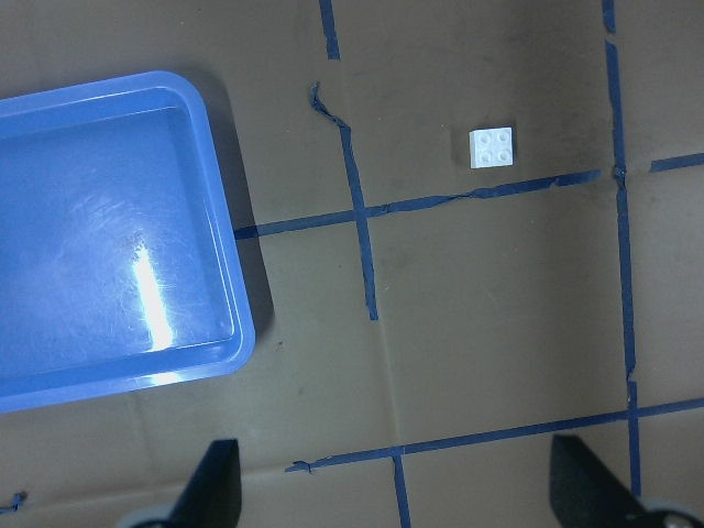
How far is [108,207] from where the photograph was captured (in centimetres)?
45.7

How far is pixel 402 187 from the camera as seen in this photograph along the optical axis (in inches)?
17.99

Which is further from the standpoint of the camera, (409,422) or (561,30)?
(409,422)

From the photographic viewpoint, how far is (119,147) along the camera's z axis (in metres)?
0.45

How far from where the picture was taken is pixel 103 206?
0.46 m

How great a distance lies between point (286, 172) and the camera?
0.45 metres

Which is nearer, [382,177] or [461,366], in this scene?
[382,177]

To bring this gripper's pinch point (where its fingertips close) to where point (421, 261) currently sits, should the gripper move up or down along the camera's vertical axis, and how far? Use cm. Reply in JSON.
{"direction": "up", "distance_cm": 5.9}

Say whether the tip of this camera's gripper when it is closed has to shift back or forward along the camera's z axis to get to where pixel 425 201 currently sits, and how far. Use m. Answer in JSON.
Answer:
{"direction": "forward", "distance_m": 0.300}

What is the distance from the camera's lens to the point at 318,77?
438mm

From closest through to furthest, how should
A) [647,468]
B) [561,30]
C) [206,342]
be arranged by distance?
[561,30] < [206,342] < [647,468]

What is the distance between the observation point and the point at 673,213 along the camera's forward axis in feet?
1.52

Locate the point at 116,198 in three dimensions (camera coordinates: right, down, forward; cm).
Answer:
(-21.7, -5.6, 45.5)

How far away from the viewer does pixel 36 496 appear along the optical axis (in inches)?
20.16

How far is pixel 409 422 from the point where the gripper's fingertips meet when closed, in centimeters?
35.7

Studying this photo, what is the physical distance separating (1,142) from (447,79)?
0.39 metres

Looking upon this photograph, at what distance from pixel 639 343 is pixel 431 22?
13.99 inches

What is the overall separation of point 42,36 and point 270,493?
0.47 metres

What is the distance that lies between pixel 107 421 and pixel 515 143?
46.8cm

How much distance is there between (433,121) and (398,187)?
65mm

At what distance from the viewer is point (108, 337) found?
48.0 cm

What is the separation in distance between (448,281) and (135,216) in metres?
0.29

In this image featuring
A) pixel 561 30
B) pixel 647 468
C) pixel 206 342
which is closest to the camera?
pixel 561 30

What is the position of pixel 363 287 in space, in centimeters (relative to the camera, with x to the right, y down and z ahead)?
(0.5, 2.5, 47.4)

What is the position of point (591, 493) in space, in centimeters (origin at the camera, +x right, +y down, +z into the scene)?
(5.5, 5.5, 12.0)

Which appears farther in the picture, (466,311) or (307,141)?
(466,311)

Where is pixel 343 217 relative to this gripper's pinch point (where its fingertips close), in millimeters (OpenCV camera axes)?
(-24, -99, 302)
